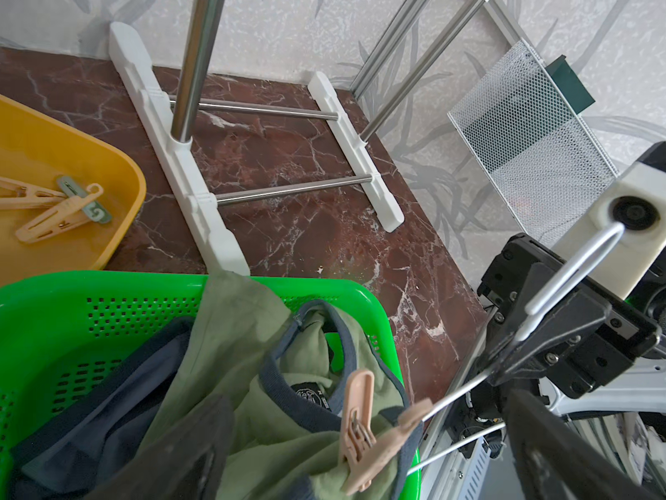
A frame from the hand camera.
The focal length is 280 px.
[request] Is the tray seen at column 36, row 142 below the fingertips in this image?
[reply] no
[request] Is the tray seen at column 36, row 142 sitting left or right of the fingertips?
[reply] left
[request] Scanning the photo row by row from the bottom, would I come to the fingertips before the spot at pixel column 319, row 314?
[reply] yes
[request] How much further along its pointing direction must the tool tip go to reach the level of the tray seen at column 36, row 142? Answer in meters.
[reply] 0.238
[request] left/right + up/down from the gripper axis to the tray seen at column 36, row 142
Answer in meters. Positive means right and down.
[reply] -0.339, -0.050
